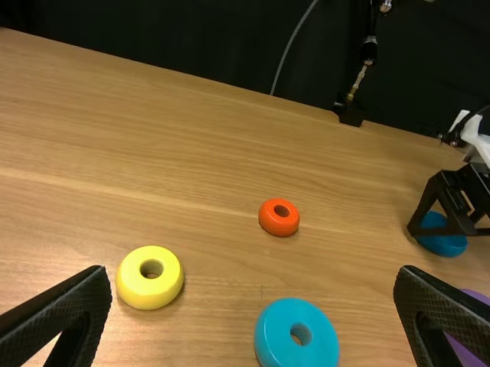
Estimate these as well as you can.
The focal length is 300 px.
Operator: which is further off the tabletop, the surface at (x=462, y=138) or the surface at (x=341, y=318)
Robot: The surface at (x=462, y=138)
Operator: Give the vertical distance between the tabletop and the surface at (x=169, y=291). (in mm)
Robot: 18 millimeters
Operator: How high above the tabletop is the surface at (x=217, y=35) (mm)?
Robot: 63 millimeters
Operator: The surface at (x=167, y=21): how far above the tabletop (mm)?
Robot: 62 millimeters
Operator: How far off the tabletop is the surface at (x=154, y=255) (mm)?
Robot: 20 millimeters
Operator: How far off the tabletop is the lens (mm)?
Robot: 219 millimeters
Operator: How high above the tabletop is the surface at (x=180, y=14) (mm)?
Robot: 82 millimeters
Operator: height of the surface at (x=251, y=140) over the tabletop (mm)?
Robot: 0 millimeters
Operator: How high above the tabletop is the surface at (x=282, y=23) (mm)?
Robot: 118 millimeters
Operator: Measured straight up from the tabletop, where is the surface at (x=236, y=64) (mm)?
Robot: 18 millimeters
